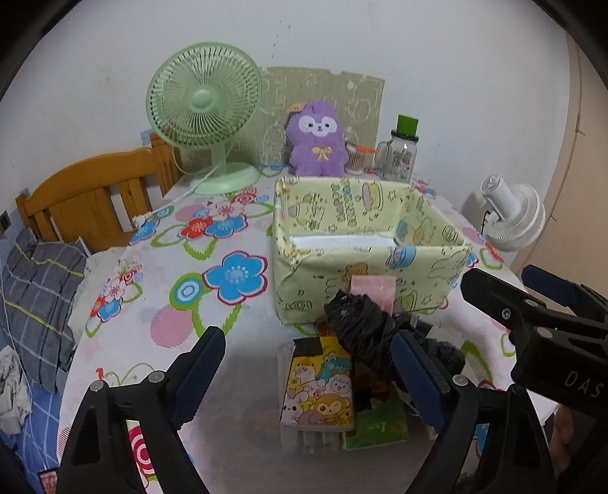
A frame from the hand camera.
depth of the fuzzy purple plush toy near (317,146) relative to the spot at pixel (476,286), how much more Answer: 37.7 cm
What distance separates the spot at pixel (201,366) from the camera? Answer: 8.1 cm
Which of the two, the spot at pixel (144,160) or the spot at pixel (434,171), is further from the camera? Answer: the spot at pixel (434,171)
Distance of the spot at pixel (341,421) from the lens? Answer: 12.7 cm
